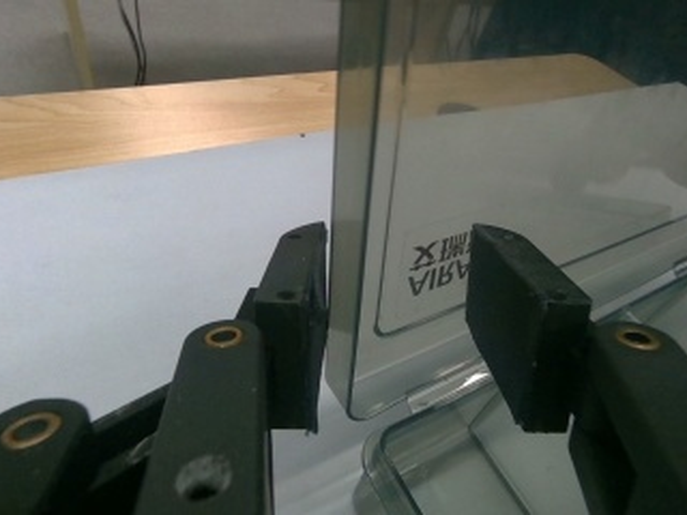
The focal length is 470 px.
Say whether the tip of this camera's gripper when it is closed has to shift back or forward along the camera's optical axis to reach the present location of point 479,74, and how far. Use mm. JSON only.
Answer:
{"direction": "back", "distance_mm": 22}

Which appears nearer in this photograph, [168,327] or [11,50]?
[168,327]

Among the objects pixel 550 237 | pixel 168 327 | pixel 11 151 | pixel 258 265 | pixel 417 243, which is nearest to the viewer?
pixel 417 243

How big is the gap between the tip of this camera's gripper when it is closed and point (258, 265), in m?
0.09

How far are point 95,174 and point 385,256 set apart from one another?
6.61 inches

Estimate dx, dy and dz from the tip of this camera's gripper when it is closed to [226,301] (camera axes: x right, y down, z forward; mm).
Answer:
(-55, 14, 63)

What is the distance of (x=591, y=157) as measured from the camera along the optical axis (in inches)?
5.04

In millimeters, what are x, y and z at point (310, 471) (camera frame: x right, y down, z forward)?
(-10, 64, 138)

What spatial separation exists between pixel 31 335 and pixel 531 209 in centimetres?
15.8

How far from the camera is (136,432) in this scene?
0.220 feet

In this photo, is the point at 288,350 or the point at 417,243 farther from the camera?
the point at 417,243

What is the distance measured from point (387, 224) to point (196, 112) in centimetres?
23.9

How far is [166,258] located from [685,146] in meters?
0.20

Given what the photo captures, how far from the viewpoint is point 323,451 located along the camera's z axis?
0.14 meters

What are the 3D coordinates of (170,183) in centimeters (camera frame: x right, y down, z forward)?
(-7.8, -3.4, 21.3)

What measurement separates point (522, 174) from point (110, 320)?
139 mm

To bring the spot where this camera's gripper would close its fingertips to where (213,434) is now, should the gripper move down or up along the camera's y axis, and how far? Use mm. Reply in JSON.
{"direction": "down", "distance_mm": 18}

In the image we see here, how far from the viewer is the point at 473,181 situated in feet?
0.33

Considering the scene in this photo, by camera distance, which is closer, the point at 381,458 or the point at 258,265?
the point at 381,458

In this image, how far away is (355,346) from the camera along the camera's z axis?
0.339 ft

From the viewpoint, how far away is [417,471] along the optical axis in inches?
5.64

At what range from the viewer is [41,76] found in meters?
1.45

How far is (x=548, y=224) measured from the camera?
132 mm

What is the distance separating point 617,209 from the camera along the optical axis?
0.16m

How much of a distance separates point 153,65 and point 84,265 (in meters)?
1.52

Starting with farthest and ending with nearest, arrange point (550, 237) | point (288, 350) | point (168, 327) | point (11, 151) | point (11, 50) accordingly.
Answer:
point (11, 50)
point (11, 151)
point (168, 327)
point (550, 237)
point (288, 350)

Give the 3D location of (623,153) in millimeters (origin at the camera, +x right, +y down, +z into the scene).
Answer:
(85, -32, 139)
